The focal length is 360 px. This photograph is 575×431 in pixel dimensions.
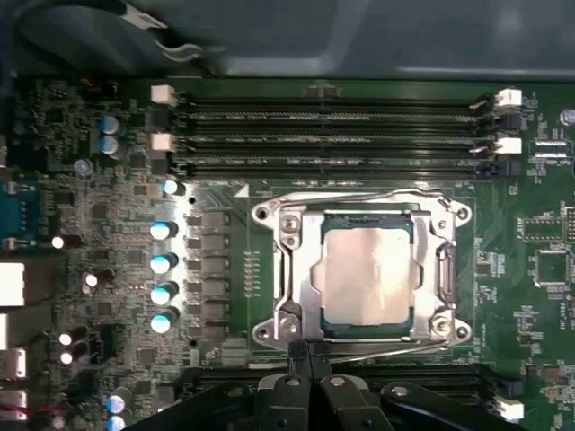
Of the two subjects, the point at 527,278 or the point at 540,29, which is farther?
the point at 527,278

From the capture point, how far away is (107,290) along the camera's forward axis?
0.164m

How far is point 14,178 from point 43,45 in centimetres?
6.3

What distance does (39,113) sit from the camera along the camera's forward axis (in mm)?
162

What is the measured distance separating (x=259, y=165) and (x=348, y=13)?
71mm

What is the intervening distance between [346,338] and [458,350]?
5.6 centimetres

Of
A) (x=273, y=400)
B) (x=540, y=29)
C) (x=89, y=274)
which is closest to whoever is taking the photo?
(x=273, y=400)

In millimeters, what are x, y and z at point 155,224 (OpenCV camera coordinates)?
(-57, 2, 156)

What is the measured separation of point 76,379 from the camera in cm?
15.7

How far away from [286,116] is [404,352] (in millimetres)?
124

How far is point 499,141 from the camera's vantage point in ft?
0.500

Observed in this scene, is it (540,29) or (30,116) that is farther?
(30,116)

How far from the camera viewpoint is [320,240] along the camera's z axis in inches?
6.33

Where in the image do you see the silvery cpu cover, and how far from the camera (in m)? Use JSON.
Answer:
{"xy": [308, 292], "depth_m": 0.161}

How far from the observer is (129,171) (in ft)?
0.538

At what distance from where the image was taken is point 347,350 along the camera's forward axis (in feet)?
0.546

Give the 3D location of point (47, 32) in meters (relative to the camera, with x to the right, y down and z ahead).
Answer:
(-0.084, -0.066, 0.124)

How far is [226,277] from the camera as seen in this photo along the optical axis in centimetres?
16.6
